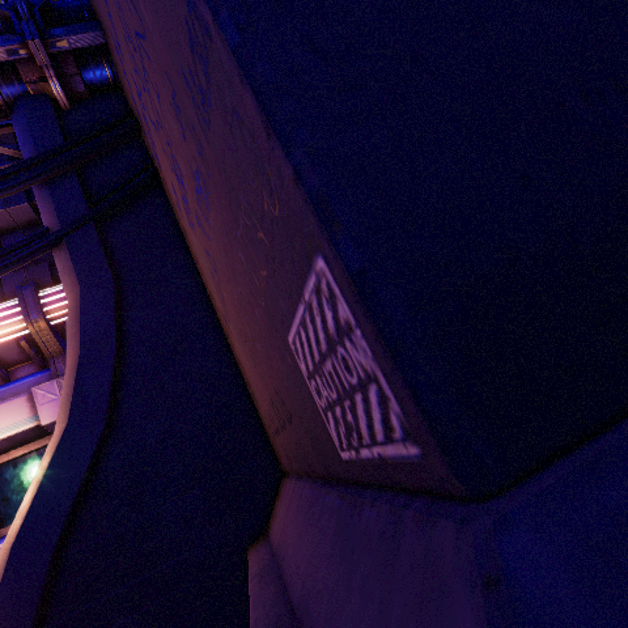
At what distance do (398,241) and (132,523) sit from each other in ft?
16.3

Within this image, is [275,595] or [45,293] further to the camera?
[45,293]

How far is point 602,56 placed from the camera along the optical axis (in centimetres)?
146

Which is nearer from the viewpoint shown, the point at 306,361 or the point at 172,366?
the point at 306,361

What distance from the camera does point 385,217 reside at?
1.09m

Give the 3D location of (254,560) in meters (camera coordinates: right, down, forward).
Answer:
(-0.56, 2.33, 3.95)

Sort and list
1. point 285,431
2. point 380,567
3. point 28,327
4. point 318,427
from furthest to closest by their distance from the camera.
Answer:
1. point 28,327
2. point 285,431
3. point 318,427
4. point 380,567

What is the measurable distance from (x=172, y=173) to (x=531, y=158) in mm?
3811

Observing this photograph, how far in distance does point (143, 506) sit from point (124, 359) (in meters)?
1.77

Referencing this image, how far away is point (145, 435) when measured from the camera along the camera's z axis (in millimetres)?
5029

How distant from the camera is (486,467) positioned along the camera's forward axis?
91 cm

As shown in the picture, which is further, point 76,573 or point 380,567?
point 76,573

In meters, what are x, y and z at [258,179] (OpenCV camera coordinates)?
(-0.20, -0.47, 1.48)

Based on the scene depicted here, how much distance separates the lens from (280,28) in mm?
1264

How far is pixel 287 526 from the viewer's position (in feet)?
11.1

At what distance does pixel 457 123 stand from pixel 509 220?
0.34 metres

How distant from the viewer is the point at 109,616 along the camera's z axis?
172 inches

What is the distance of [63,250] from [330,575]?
5367 mm

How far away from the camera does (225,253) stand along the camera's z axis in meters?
2.85

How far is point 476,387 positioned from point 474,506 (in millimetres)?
258

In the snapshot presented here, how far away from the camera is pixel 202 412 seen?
5.21 m

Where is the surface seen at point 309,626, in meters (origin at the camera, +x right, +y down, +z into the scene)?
(-0.02, 1.33, 1.79)

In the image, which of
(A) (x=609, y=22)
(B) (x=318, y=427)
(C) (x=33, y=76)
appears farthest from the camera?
(C) (x=33, y=76)
